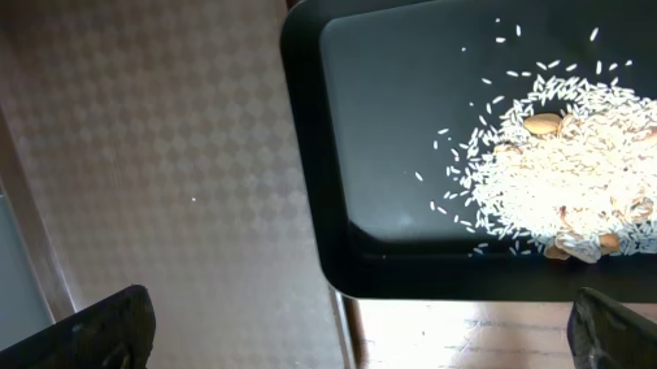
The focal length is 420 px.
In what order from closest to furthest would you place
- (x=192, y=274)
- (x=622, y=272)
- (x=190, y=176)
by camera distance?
(x=622, y=272)
(x=190, y=176)
(x=192, y=274)

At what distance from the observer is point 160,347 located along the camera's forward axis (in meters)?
0.406

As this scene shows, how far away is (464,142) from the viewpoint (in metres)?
0.260

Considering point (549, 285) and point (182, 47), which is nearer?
point (549, 285)

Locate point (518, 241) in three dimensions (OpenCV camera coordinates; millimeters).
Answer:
(124, 37, 268)

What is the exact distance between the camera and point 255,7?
277mm

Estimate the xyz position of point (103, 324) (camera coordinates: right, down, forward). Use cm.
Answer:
(-4.2, 2.6, 8.1)

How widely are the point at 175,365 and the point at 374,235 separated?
0.243m

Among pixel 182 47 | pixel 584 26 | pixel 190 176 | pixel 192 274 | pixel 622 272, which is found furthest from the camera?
pixel 192 274

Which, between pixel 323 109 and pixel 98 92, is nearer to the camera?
pixel 323 109

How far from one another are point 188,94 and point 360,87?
13.0 cm

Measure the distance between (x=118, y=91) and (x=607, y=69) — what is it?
33.6cm

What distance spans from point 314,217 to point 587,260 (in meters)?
0.174

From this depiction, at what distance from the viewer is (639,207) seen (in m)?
0.236

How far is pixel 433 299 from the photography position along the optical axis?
0.259m

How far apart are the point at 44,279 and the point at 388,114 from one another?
366 millimetres

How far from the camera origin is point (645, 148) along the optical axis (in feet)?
0.738

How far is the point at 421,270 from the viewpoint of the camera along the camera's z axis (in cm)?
29.0

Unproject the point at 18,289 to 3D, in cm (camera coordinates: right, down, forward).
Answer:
(-28.4, 9.6, 40.8)

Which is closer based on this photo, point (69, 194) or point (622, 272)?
point (622, 272)

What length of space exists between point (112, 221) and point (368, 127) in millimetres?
244

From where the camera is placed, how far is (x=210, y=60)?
29.9 cm

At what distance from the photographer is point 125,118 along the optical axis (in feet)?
1.111
